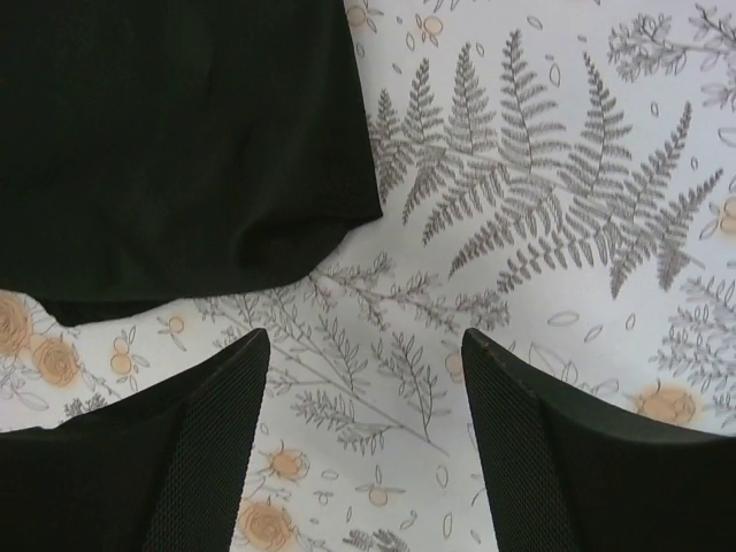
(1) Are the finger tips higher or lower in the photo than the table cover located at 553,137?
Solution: lower
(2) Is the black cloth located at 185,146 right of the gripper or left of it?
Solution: left
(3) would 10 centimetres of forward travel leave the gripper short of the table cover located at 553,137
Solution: no
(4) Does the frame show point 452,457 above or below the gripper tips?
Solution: below
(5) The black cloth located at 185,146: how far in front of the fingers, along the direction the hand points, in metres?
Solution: 0.078 metres
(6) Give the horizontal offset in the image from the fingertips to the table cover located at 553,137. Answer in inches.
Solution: right by 3.0 inches
